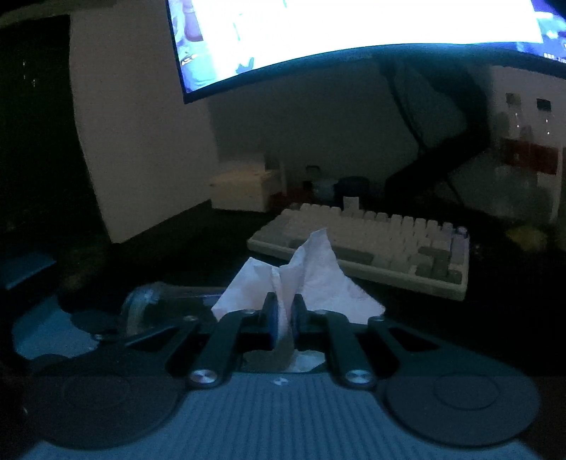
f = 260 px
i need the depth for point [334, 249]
329 millimeters
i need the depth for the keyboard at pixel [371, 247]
315 millimeters
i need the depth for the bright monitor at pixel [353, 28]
207 millimeters
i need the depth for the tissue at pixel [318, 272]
148 millimeters
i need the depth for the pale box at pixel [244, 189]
525 millimeters
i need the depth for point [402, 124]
441 millimeters
